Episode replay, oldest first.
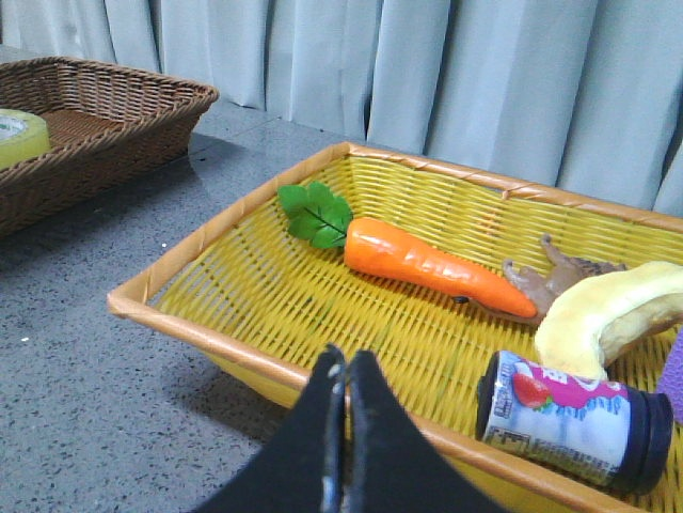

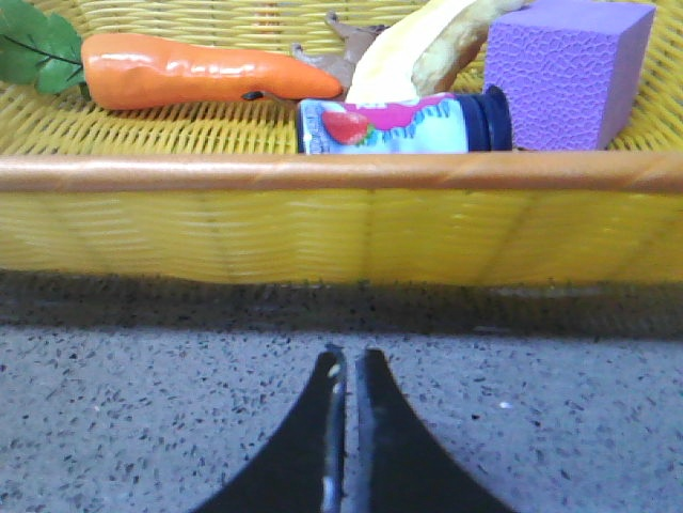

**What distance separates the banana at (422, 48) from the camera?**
0.268m.

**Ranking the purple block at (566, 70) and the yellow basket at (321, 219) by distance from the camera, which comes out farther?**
The purple block.

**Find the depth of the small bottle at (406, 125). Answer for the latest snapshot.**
0.192m.

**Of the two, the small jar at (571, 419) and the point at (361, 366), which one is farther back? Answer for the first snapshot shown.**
The small jar at (571, 419).

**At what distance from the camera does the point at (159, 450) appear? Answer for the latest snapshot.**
0.145m.

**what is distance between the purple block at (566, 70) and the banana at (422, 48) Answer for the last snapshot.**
0.070m.

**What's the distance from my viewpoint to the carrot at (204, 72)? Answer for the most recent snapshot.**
0.282m.

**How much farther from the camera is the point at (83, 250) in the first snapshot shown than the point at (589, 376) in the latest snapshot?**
0.231m.

